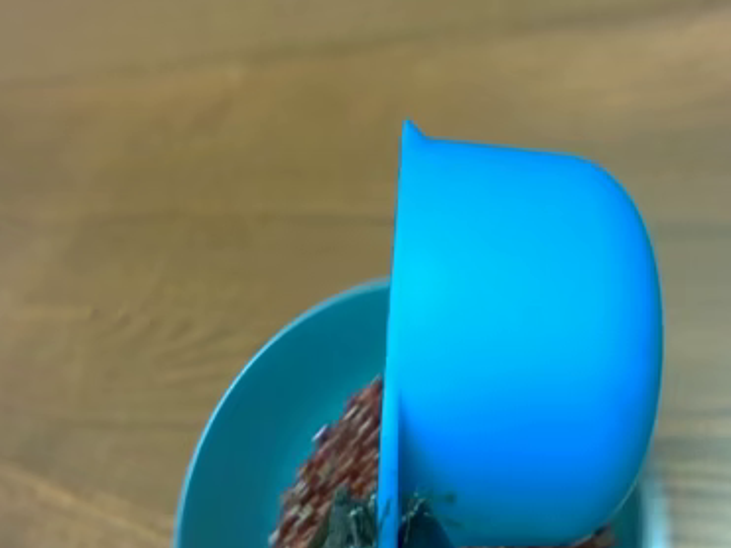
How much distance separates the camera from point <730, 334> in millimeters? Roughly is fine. 285 mm.
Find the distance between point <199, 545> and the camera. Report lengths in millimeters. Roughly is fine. 238 mm.
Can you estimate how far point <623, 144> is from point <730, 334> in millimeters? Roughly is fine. 130 mm.
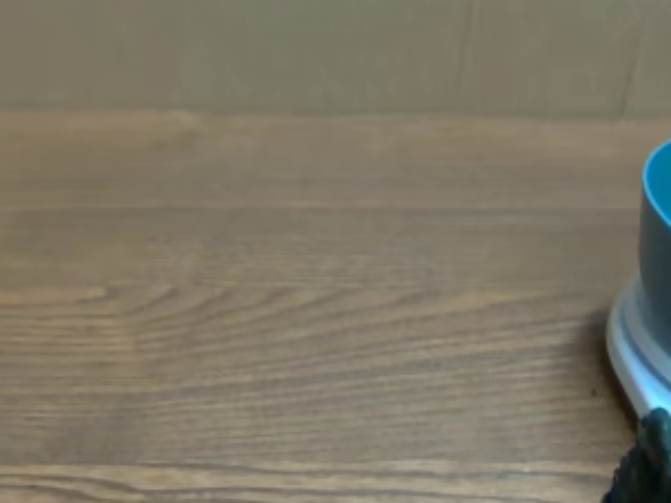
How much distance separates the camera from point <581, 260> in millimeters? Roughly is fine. 445 mm.
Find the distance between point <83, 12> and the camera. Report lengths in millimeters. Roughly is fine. 560 mm.
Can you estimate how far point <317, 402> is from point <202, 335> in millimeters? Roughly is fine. 73 mm.
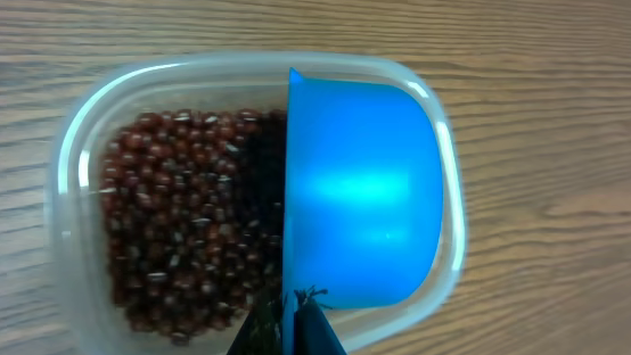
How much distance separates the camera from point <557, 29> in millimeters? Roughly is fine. 336 mm.
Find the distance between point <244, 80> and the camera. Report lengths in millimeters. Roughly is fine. 179 mm.
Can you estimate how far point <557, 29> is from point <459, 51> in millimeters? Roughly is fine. 125 mm.
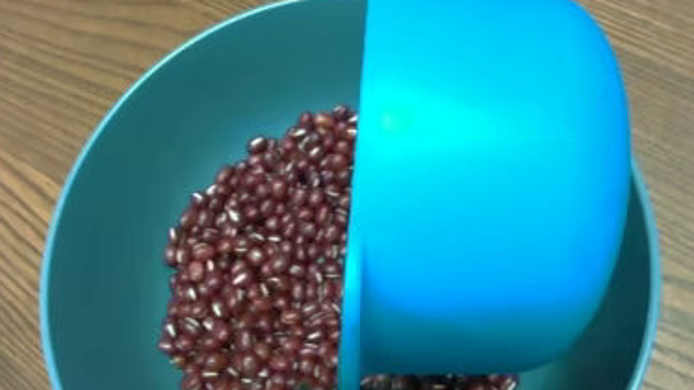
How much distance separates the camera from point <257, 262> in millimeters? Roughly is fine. 213 mm.
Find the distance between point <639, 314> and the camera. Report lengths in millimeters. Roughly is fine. 150 mm.
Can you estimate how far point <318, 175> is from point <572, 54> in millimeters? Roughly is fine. 131 mm.
